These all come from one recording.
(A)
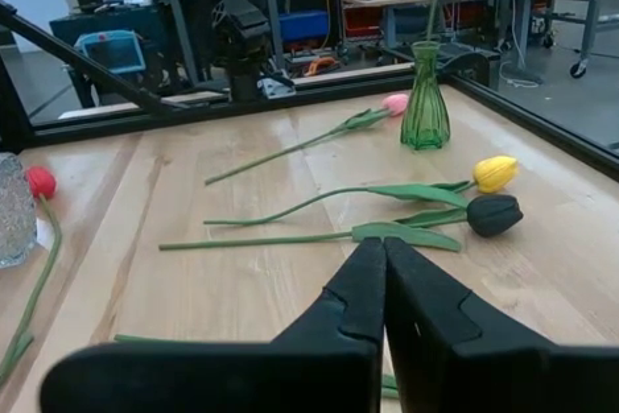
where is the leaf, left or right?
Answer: right
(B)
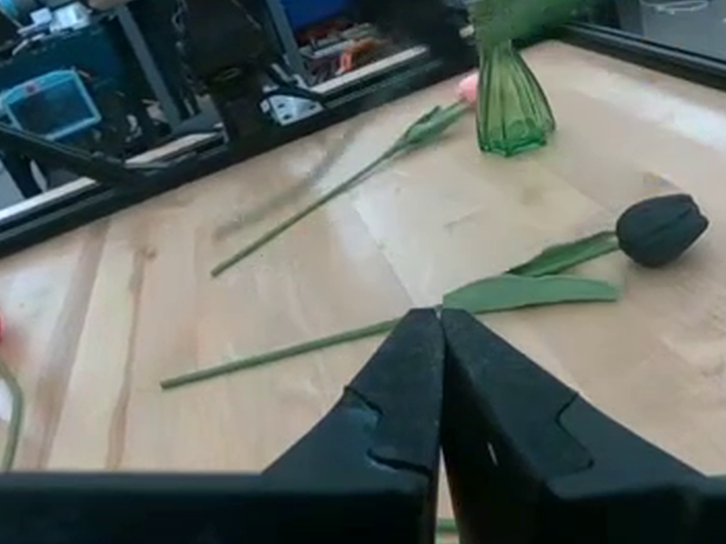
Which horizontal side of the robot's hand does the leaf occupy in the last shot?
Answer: right
